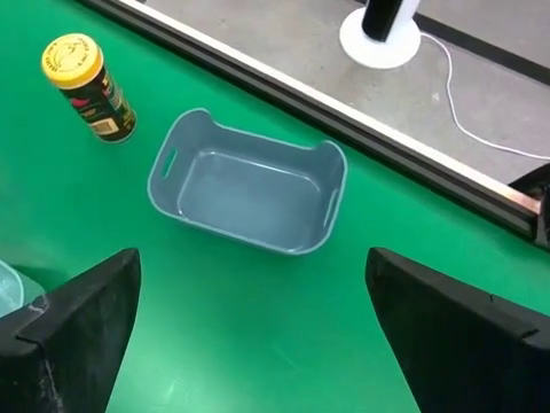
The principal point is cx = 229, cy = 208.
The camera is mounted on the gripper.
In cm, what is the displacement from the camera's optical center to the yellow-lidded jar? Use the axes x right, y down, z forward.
(-12.8, -11.8, 30.5)
